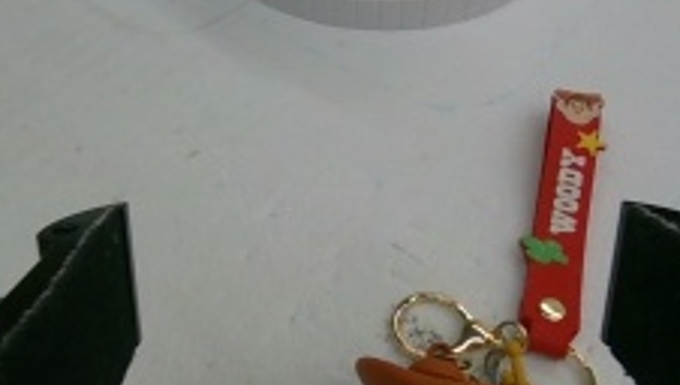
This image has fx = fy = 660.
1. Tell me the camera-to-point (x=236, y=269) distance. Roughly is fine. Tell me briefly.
Close to 21 cm.
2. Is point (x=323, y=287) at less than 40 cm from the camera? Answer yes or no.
yes
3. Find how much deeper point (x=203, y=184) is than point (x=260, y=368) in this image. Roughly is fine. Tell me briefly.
Point (x=203, y=184) is farther by 5 cm.
